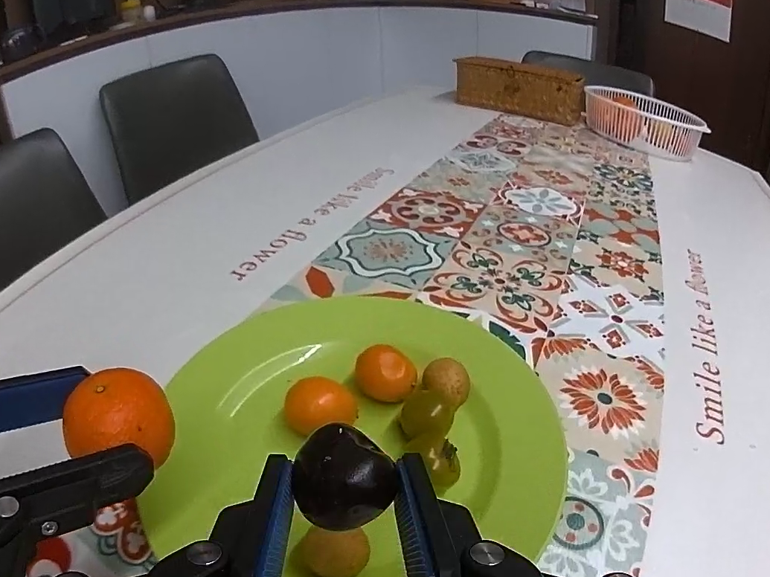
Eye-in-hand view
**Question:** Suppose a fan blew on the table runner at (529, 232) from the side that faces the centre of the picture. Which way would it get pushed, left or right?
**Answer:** Right.

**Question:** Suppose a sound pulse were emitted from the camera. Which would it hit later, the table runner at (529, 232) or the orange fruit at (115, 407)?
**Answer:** The table runner.

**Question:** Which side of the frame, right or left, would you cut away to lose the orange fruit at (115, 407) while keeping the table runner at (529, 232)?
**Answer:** Left.

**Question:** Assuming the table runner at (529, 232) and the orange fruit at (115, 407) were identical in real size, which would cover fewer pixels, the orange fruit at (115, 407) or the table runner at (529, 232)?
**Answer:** The table runner.

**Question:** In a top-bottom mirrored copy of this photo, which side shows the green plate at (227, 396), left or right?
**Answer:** Left.

